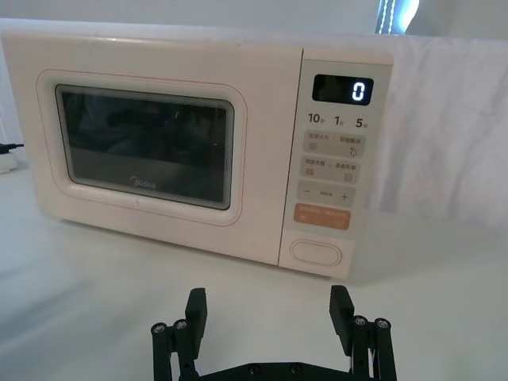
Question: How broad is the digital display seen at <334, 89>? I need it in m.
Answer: about 0.023 m

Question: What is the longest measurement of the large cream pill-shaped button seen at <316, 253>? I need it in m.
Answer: about 0.056 m

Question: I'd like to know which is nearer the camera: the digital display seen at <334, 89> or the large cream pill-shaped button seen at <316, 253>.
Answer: the digital display

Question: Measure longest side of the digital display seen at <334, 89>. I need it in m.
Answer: about 0.051 m

